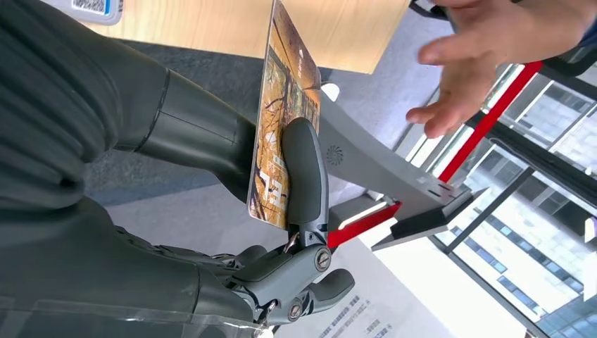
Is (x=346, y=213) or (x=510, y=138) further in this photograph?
(x=346, y=213)

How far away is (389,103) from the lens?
8.404ft

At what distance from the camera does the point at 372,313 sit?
7.907 feet

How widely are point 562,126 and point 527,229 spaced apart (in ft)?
3.335

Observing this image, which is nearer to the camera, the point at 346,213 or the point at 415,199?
the point at 415,199

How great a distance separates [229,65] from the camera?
126.6cm

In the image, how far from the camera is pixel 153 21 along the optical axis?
286 mm

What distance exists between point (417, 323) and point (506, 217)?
63.25 inches

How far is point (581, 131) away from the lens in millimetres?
2598

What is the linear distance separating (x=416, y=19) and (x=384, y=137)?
1233mm

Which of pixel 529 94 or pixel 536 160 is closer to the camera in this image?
pixel 536 160

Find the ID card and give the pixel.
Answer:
(286, 115)

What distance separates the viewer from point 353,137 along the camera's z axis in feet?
4.111

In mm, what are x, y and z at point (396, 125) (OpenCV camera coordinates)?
(964, -467, 2978)

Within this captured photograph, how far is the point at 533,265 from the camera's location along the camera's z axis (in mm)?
2997

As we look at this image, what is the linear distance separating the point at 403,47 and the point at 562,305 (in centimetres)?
292.4

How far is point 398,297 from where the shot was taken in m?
2.402

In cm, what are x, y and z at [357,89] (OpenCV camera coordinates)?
(41.8, -58.1, 211.1)
